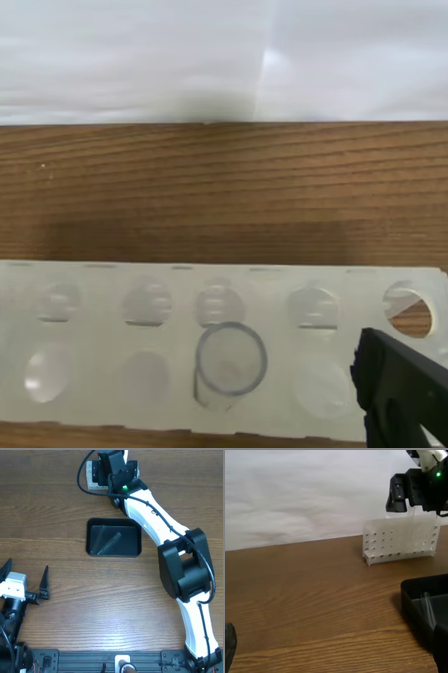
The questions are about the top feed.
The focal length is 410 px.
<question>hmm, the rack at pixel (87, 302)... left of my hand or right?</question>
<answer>Left.</answer>
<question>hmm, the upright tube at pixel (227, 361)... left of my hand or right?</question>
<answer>Right.</answer>
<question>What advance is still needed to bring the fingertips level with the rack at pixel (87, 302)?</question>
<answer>4 centimetres.</answer>
